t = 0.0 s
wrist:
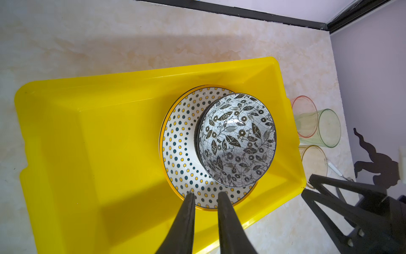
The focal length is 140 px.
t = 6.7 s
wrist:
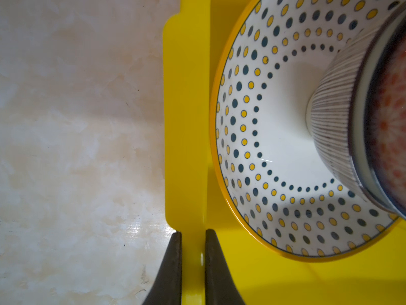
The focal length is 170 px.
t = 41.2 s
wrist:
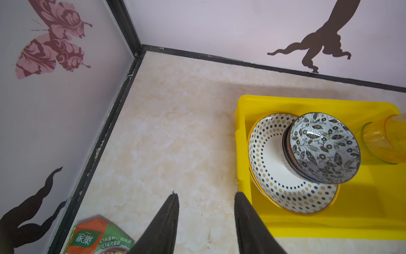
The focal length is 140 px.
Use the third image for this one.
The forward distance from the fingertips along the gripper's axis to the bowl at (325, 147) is 6.7 inches.
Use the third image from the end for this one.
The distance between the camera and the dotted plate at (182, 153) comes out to 10.0 inches.
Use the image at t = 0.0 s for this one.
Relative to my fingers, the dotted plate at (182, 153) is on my left.
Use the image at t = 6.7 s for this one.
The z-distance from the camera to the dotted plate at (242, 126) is 6.0 inches.
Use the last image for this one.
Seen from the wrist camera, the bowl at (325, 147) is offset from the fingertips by 9.6 inches right.
